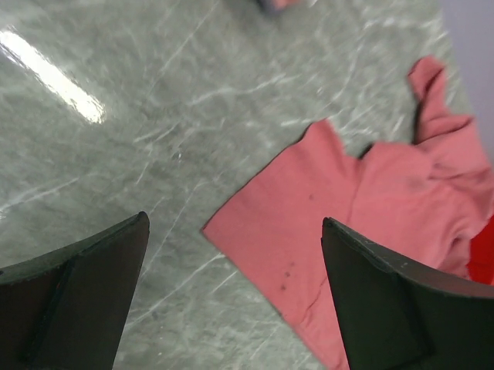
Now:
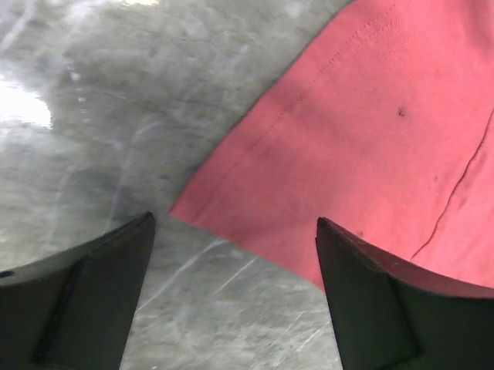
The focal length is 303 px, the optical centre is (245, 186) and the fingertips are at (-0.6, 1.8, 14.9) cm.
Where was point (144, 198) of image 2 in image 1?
[190, 220]
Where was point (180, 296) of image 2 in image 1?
[191, 291]
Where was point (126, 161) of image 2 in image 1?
[188, 199]
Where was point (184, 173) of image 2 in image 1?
[212, 210]
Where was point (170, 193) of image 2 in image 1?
[203, 220]
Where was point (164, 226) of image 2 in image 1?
[195, 239]
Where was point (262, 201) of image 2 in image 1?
[245, 234]
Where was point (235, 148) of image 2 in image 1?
[238, 201]
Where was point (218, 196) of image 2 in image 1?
[225, 226]
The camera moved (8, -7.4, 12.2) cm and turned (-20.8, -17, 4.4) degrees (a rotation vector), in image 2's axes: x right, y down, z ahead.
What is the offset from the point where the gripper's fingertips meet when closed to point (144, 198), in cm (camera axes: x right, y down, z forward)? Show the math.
In image 1: (190, 220)
Lens distortion: small
Without the rotation = (190, 220) rotated by (20.8, 17, -4.4) degrees = (280, 108)
Disparity in x = 280 − 144 = 136 px
Pixels from centre = 280 − 245 = 35 px
Depth = (focal length × move right − pixels from centre × move ahead) ÷ disparity = (303 × 8 − 35 × 12.2) ÷ 136 = (2424 − 427) ÷ 136 = 1997 ÷ 136 = 14.7 cm
Right of the camera = (x − centre x) × depth ÷ focal length = (144 − 245) × 14.7 ÷ 303 = -4.9 cm
Down from the camera = (y − centre y) × depth ÷ focal length = (198 − 186) × 14.7 ÷ 303 = 0.6 cm
From the fingertips = (right, down, depth) − fingertips = (-4.9, 0.6, 14.7) − (-0.6, 1.8, 14.9) = (-4.3, -1.2, -0.2) cm
Between the fingers? maybe
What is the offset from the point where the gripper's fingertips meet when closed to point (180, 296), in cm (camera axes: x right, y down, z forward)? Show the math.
In image 1: (191, 291)
Lens distortion: small
Without the rotation = (191, 291) rotated by (20.8, 17, -4.4) degrees = (287, 176)
Disparity in y = 176 − 296 = -120 px
Pixels from centre = 176 − 186 = -10 px
Depth = (focal length × move down − pixels from centre × move ahead) ÷ disparity = (303 × (-7.4) − (-10) × 12.2) ÷ (-120) = (-2242.2 − (-122)) ÷ (-120) = -2120.2 ÷ (-120) = 17.7 cm
Right of the camera = (x − centre x) × depth ÷ focal length = (180 − 245) × 17.7 ÷ 303 = -3.8 cm
Down from the camera = (y − centre y) × depth ÷ focal length = (296 − 186) × 17.7 ÷ 303 = 6.4 cm
From the fingertips = (right, down, depth) − fingertips = (-3.8, 6.4, 17.7) − (-0.6, 1.8, 14.9) = (-3.2, 4.6, 2.8) cm
Between the fingers? no
